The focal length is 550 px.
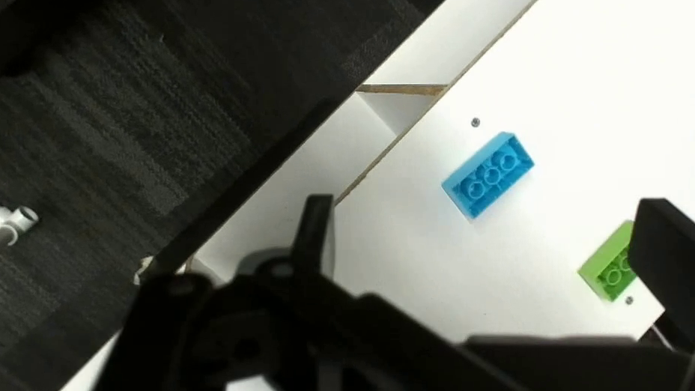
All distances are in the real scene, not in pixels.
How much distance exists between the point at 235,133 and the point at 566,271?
84.1cm

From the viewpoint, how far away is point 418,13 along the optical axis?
118.2 cm

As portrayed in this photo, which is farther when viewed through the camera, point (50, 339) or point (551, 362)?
point (50, 339)

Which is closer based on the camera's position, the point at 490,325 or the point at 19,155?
the point at 490,325

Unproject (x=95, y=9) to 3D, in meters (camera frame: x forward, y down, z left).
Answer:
(1.062, -0.351, 0.473)

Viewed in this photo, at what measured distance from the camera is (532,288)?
453mm

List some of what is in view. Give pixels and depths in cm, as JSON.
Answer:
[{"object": "blue block", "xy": [489, 175], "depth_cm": 41.5}, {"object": "green block", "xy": [607, 262], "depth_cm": 45.0}]

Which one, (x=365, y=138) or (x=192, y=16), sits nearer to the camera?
(x=365, y=138)

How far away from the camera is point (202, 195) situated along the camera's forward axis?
1.173 metres

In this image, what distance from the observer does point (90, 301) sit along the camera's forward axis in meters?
1.173

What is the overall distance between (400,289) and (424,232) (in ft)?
0.159

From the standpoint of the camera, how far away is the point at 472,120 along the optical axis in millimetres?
416

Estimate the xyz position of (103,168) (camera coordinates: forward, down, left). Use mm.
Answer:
(1124, -53, 482)

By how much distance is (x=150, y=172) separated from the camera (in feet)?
3.751

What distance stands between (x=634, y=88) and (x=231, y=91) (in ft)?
2.812

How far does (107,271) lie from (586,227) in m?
1.003

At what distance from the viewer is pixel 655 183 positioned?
0.459 meters

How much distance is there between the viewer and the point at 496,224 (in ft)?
1.429
